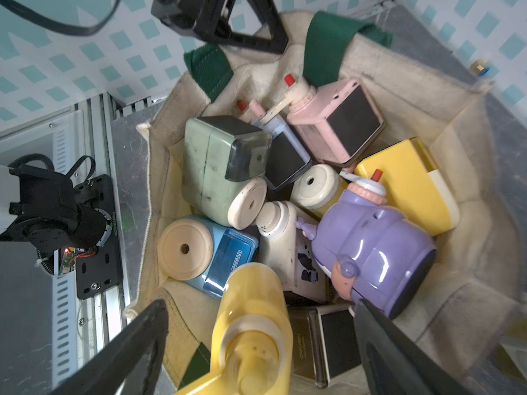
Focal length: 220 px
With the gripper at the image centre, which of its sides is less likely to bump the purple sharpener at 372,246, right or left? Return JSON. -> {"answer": "left"}
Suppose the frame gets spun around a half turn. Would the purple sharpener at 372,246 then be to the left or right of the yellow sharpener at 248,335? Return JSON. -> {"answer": "left"}
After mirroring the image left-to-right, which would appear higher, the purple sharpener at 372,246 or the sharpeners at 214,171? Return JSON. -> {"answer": "the sharpeners"}
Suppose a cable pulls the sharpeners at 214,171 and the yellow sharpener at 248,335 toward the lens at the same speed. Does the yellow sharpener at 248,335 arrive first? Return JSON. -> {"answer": "yes"}
